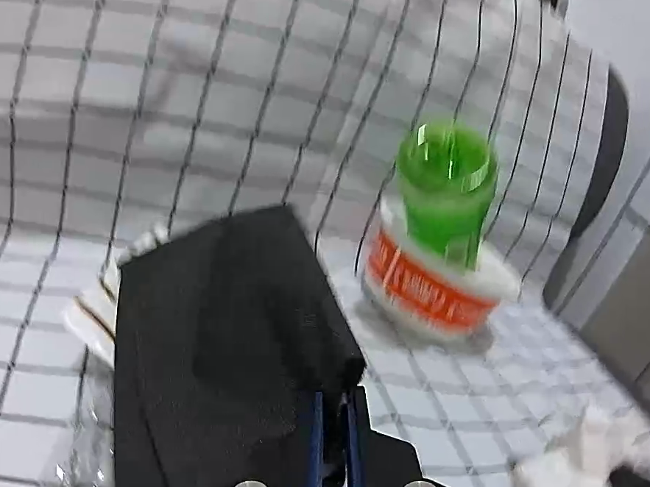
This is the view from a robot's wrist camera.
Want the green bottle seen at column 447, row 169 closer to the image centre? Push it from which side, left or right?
right

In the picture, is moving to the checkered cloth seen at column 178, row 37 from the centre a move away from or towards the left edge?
towards

